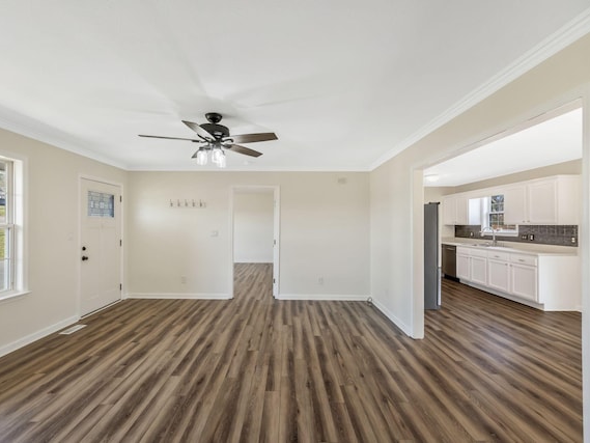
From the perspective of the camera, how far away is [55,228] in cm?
303

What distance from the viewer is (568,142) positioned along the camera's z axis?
3447 millimetres

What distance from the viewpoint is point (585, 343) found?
1381mm

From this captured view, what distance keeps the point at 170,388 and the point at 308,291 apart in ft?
9.51

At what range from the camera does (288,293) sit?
181 inches

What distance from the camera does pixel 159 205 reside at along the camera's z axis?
14.8 feet

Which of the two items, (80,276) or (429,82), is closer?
(429,82)

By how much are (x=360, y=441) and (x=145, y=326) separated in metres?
2.96

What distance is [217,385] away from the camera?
2.11 m

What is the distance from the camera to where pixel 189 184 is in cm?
455

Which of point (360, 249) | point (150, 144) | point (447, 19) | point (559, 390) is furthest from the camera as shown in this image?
point (360, 249)

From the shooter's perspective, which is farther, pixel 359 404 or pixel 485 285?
pixel 485 285

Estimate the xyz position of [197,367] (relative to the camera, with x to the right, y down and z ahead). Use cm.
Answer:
(-97, 145, 235)

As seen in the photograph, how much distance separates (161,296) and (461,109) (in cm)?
518

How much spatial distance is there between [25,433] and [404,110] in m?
3.91

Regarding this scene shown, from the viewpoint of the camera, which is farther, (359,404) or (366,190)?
(366,190)

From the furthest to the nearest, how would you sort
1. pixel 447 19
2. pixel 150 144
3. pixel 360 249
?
pixel 360 249 → pixel 150 144 → pixel 447 19

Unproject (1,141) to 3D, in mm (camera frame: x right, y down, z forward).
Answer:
(-3148, -855, 2415)

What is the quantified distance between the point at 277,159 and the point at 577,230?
5.18 meters

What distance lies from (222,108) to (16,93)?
1727 mm

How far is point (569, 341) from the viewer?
3.15 metres

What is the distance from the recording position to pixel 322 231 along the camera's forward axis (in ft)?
15.2

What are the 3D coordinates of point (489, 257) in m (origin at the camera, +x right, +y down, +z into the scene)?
(3.89, 0.73, 5.14)
